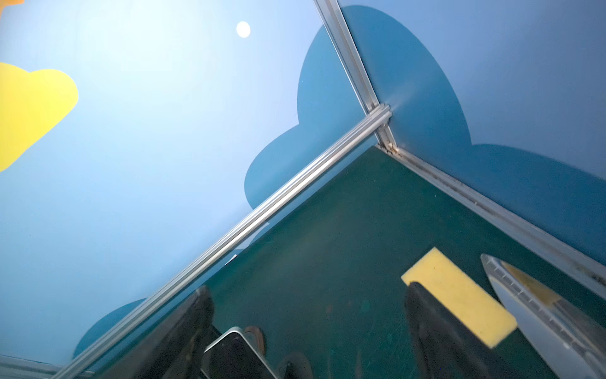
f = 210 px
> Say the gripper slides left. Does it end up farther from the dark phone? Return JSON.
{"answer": false}
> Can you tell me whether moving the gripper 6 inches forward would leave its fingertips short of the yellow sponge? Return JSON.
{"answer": false}
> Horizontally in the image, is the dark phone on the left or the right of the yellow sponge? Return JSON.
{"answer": "left"}
